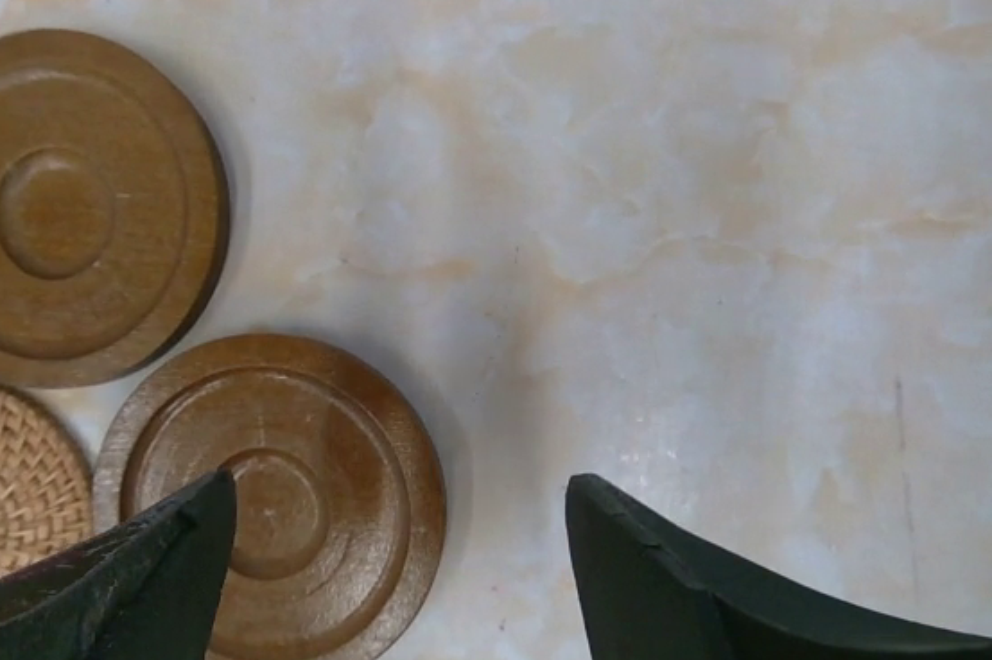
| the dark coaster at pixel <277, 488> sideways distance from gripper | left: 3.9 cm |
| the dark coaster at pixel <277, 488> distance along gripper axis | 3.3 cm |
